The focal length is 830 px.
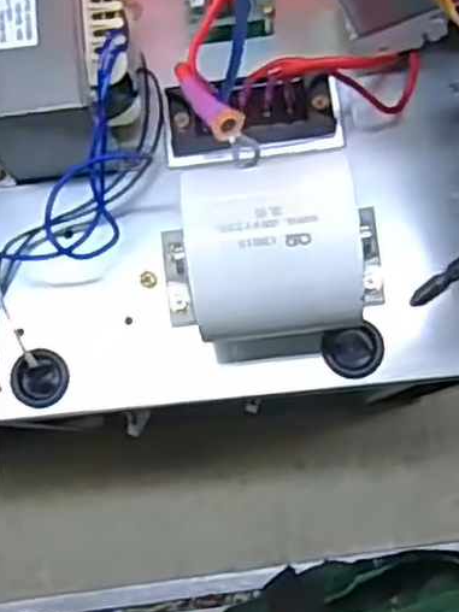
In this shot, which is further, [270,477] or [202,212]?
[270,477]

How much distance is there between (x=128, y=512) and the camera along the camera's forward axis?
0.670m

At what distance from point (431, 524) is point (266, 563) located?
0.130 metres

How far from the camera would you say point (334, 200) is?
342mm

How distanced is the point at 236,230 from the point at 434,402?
0.360m

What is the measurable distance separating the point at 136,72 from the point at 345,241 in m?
0.145

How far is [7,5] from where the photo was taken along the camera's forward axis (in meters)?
0.356

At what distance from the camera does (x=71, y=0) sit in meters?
0.364

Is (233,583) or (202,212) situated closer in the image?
(202,212)

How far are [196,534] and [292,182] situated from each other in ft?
1.302

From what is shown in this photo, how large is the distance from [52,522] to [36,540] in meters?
0.019

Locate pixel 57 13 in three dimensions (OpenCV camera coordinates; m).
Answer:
(-0.074, -0.125, 0.360)

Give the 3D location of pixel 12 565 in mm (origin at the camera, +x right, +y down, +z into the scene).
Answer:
(-174, 208, 660)

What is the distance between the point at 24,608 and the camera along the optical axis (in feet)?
2.104

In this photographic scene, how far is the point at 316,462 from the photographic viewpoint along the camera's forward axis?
2.123 ft

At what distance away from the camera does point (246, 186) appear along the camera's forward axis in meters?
0.348

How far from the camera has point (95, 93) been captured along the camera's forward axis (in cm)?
35.9

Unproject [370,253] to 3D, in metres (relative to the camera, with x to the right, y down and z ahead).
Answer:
(0.070, -0.026, 0.416)

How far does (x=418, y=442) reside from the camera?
646 millimetres

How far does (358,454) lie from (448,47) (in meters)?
0.328
